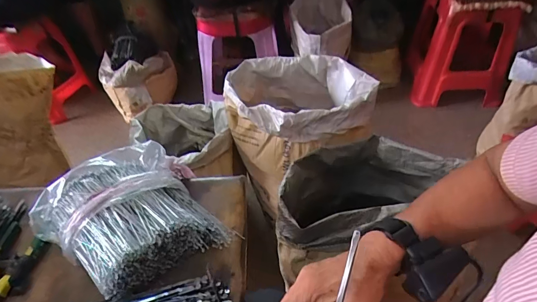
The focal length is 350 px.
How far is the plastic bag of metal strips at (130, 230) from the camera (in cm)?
51.7
